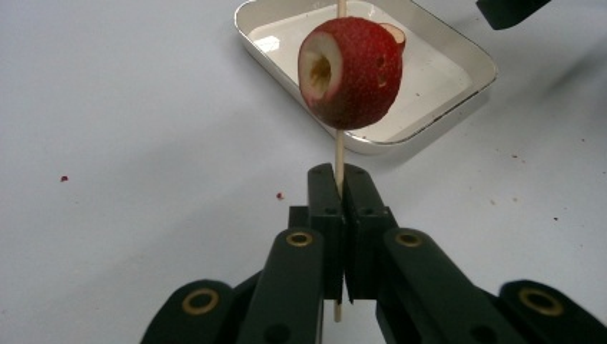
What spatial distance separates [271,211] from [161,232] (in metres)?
0.051

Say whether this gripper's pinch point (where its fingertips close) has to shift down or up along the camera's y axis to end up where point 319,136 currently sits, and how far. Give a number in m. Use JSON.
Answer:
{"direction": "up", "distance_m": 0.028}

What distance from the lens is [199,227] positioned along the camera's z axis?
14.3cm

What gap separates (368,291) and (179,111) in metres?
0.149

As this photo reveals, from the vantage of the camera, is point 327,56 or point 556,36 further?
point 556,36

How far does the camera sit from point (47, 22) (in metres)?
0.203

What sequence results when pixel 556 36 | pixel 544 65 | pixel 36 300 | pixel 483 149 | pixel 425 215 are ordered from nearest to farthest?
pixel 36 300, pixel 425 215, pixel 483 149, pixel 544 65, pixel 556 36

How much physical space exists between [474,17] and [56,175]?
0.353 meters

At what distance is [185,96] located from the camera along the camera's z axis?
0.185 m

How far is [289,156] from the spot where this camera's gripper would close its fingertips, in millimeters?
63

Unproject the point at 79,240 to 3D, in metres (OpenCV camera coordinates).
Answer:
(-0.096, 0.029, 0.132)

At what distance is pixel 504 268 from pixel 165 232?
16.4cm

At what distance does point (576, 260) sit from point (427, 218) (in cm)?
8.2

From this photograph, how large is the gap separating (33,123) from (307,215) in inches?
6.42

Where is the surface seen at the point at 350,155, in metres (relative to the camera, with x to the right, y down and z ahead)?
(0.027, -0.010, 0.179)

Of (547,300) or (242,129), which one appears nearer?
(547,300)

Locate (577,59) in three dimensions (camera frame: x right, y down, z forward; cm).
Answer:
(24.9, -10.3, 28.1)

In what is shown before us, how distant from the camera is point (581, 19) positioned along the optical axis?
0.328 m

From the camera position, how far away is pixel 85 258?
0.128 m

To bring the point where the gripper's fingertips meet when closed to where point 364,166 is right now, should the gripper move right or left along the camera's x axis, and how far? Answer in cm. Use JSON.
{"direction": "right", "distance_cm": 2.5}

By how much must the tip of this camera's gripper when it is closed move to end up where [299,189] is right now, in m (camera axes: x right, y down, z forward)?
(-0.012, 0.002, 0.048)

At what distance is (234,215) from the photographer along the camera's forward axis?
0.148 metres

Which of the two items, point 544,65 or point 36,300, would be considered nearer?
point 36,300

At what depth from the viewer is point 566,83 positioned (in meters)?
0.256

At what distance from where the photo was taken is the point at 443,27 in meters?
0.243

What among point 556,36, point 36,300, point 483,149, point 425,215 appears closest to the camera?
point 36,300

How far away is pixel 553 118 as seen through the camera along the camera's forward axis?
0.228 meters
